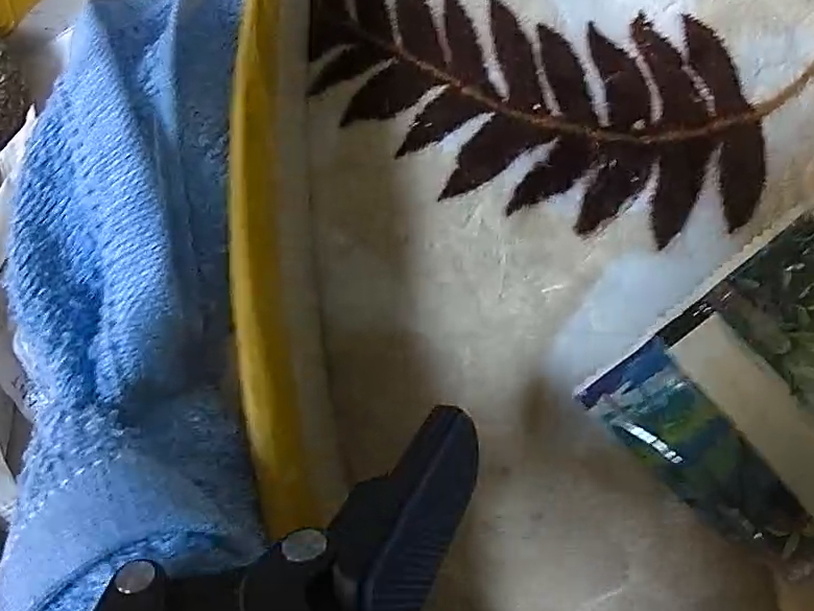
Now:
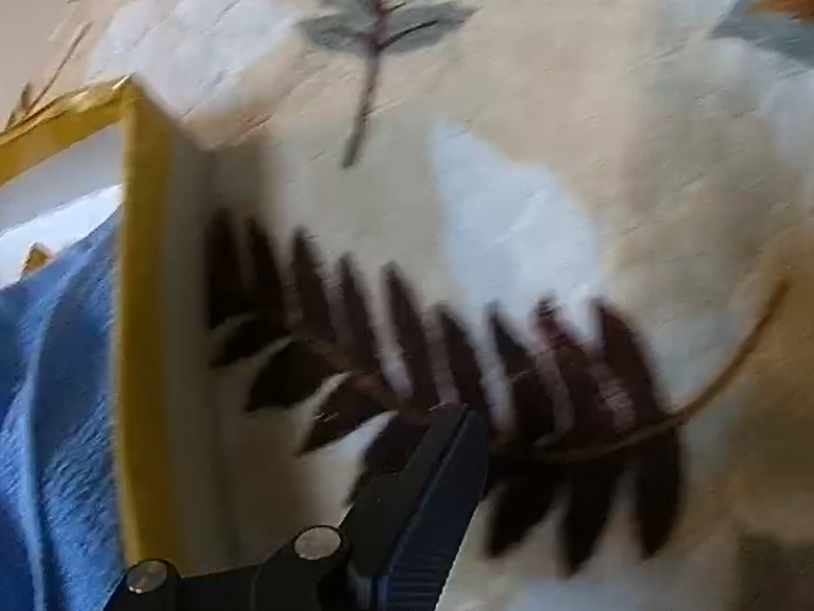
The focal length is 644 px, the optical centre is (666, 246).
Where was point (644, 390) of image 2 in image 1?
[726, 87]
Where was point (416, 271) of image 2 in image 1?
[519, 0]
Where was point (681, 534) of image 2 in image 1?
[764, 213]
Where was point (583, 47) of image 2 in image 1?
out of view
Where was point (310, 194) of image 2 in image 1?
out of view
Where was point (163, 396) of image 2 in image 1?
[273, 83]
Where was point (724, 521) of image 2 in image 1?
[802, 205]
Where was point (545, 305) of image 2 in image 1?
[638, 20]
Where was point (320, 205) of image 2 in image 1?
out of view
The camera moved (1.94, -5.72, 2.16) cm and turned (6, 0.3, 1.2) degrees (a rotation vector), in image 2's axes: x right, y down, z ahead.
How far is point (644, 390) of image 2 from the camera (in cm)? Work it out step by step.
Match in image 1: (726, 87)
Lens distortion: small
Without the rotation = (726, 87) rotated by (-6, -0.3, -1.2) degrees = (719, 156)
Disparity in y = 156 - 390 = -234 px
Pixels from centre = 156 - 246 = -90 px
Depth = (focal length × move down - pixels from centre × move ahead) / disparity = (644 × (-5.72) - (-90) × 2.16) / (-234) = (-3683.68 - (-194.4)) / (-234) = -3489.28 / (-234) = 14.9 cm
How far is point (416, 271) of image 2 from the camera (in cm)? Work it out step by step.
Match in image 1: (519, 0)
Lens distortion: too large to triangulate
Depth by eye ≈ 15.4 cm
